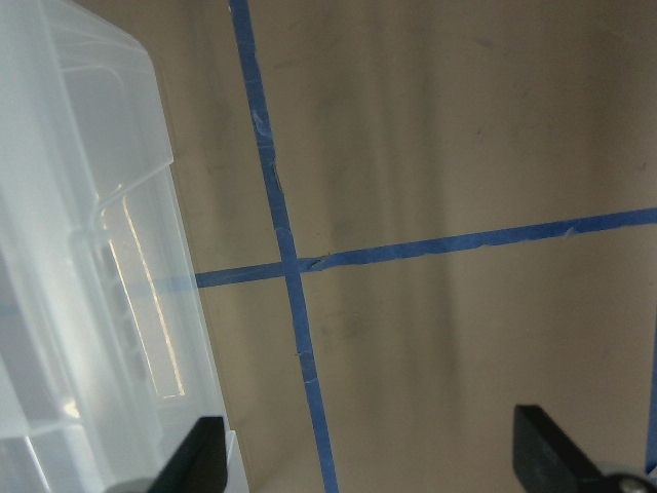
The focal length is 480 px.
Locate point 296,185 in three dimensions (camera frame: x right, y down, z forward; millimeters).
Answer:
(-21, -37, 289)

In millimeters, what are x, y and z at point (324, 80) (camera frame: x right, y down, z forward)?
(-3, -94, 270)

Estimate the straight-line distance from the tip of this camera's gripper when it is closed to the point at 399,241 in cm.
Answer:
15.5

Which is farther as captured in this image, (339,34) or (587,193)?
(587,193)

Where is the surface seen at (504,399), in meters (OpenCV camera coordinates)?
(0.122, 0.107, 0.334)

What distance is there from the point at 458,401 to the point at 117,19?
32.0cm

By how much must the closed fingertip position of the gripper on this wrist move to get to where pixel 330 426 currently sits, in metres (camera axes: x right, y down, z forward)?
(-0.012, 0.071, 0.182)

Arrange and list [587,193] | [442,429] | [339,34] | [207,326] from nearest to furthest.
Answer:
[339,34]
[587,193]
[207,326]
[442,429]

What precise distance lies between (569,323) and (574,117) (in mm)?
133

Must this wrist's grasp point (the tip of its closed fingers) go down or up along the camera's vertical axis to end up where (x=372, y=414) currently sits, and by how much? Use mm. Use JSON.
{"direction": "down", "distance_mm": 61}

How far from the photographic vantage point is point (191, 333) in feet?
1.034

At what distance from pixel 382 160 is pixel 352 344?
0.124 m

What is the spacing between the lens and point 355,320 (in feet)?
1.037

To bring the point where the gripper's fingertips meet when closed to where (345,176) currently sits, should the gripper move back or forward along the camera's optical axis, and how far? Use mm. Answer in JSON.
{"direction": "forward", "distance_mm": 127}

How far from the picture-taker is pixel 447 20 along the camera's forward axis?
26.0 centimetres

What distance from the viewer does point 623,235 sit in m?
0.297

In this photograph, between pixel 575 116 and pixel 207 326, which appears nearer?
pixel 575 116

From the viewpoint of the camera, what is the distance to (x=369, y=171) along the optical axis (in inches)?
11.25

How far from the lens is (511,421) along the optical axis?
340 mm

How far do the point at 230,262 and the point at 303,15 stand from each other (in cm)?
15.1

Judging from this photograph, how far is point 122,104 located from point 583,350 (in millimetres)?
331

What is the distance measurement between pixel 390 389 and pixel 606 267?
16.2 cm

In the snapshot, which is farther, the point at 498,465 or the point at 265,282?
the point at 498,465

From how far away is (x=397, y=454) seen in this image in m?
0.349

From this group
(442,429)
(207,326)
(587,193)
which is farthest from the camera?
(442,429)

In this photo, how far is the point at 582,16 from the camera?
0.259 meters

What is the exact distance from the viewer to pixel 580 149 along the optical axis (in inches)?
11.06
